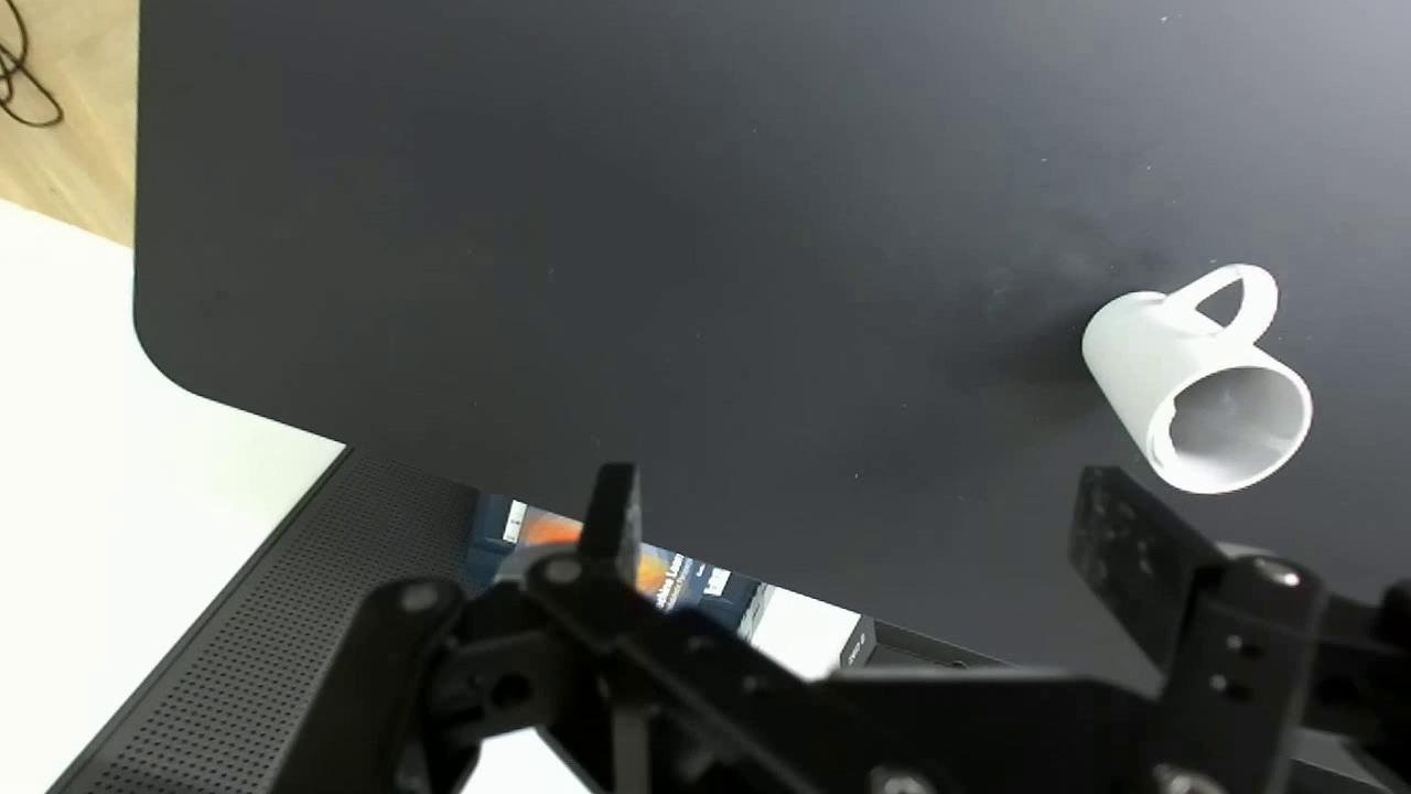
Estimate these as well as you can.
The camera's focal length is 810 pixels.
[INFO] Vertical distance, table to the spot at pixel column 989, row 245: 0 mm.
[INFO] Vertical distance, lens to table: 532 mm.
